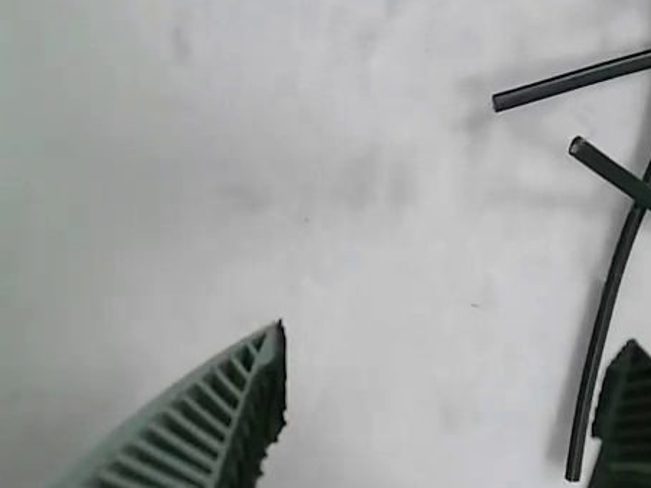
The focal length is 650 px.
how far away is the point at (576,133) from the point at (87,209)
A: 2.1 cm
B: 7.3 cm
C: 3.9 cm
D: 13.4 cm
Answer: D
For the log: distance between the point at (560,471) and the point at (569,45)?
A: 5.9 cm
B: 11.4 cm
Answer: B
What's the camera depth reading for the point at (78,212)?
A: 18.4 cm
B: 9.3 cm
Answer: A
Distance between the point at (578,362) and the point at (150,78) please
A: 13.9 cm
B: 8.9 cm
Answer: A
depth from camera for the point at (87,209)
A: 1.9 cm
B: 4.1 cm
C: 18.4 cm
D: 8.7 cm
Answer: C
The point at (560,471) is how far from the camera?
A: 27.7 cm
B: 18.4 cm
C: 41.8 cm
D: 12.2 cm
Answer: B
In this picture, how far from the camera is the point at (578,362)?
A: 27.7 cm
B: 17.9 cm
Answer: B
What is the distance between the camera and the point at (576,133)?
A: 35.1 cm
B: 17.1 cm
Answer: B
